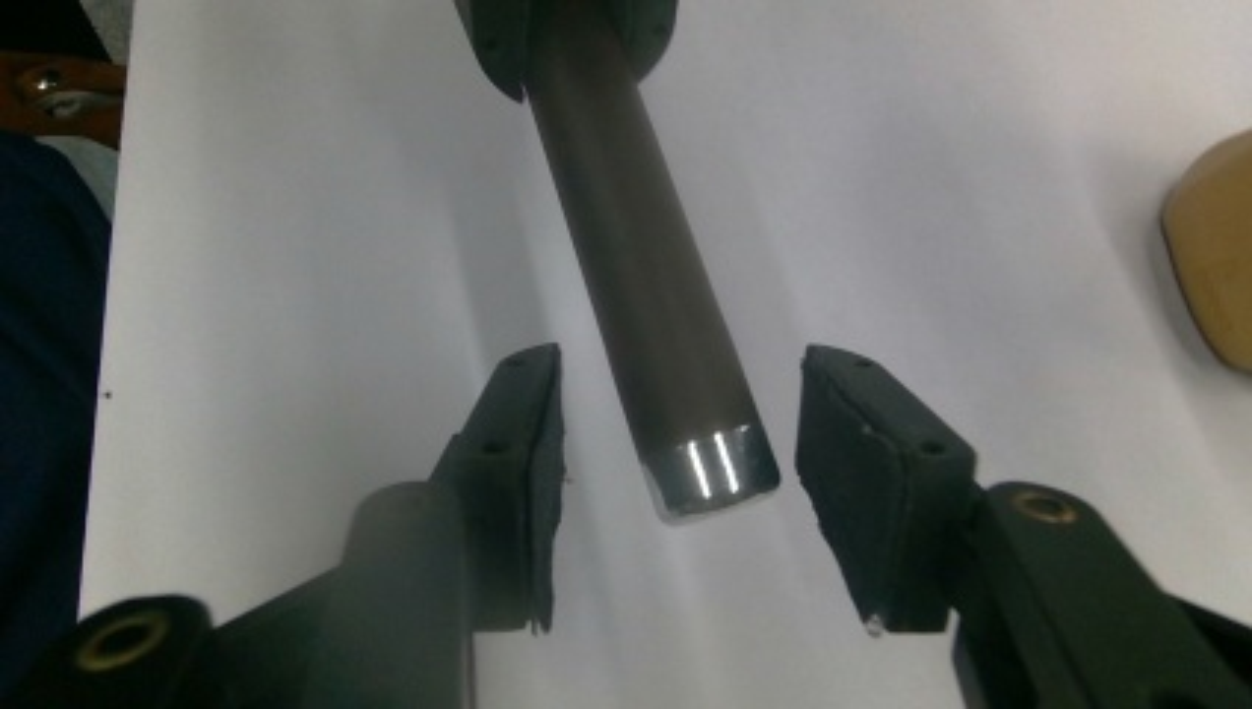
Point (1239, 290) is 2.0 cm above the tabletop.
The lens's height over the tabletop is 16.9 cm.
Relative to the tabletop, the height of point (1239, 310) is 1.7 cm.
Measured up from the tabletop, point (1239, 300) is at 1.8 cm.
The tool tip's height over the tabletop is 6.2 cm.
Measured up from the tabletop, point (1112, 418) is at 0.0 cm.
